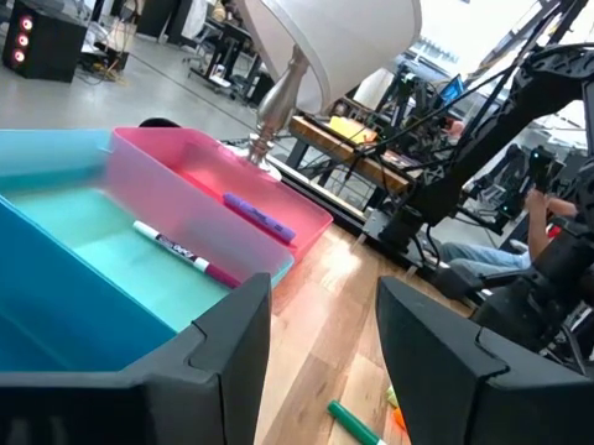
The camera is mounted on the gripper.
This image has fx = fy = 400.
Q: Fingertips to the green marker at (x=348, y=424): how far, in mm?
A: 258 millimetres, roughly.
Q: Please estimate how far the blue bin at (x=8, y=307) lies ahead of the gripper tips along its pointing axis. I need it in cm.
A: That'd be 12.9 centimetres.
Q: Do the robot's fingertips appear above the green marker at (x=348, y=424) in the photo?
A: Yes.
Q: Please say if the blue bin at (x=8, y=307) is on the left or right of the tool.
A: I'm going with left.
